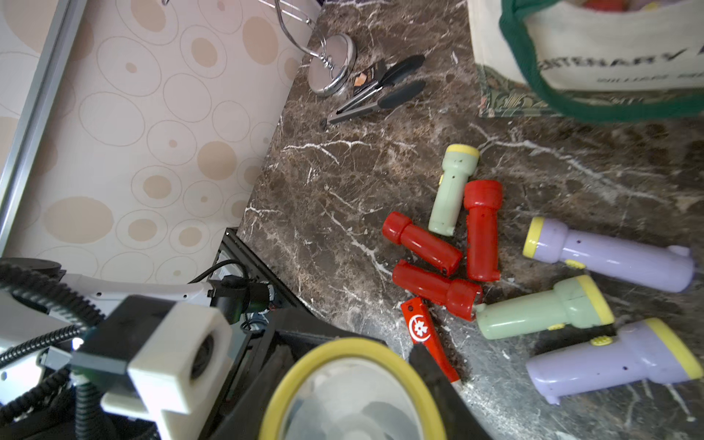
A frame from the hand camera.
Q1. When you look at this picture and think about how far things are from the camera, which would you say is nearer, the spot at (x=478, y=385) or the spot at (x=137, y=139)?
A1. the spot at (x=478, y=385)

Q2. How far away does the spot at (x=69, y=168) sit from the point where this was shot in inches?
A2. around 20.2 inches

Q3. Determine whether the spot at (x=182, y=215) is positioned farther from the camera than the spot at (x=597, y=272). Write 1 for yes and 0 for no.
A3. 1

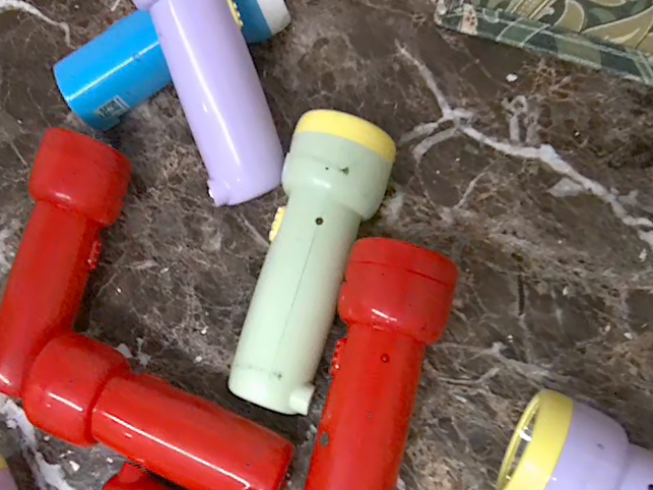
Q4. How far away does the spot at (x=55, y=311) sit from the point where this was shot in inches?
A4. around 12.2 inches

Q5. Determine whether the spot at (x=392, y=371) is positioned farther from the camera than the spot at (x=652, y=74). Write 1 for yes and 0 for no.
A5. 0

